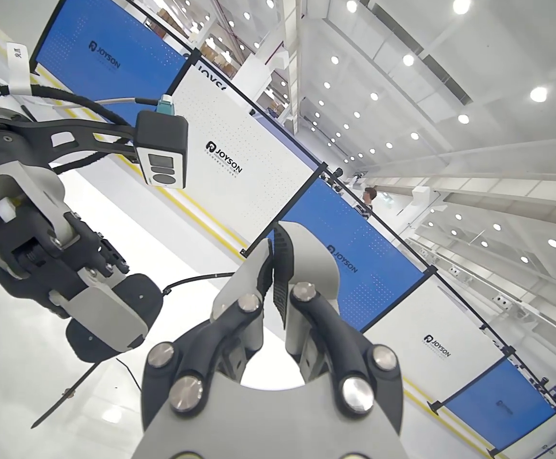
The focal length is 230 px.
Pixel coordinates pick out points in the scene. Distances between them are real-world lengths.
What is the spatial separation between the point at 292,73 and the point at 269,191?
152.47 inches

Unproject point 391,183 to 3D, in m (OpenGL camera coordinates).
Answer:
(2.547, 1.041, -5.154)

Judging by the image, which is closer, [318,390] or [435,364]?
[318,390]

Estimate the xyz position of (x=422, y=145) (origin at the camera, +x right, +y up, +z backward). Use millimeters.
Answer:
(2636, 1544, -4098)

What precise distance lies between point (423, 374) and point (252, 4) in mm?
5321

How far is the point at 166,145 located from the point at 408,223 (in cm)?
530.7

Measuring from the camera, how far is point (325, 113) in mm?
5152

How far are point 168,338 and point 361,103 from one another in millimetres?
4996

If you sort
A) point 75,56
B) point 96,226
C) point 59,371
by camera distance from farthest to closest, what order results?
point 75,56, point 96,226, point 59,371

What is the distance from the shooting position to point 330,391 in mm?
63

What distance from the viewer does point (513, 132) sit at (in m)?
2.554

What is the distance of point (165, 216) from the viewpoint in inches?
59.85

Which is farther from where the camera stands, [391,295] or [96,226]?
[391,295]

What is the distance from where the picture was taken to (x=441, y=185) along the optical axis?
13.369 ft

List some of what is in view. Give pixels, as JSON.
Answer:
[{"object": "thin black strand", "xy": [198, 278]}]

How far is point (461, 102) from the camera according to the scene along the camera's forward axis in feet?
9.173

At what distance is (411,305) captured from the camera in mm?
1547

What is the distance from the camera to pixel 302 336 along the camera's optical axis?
0.083 meters
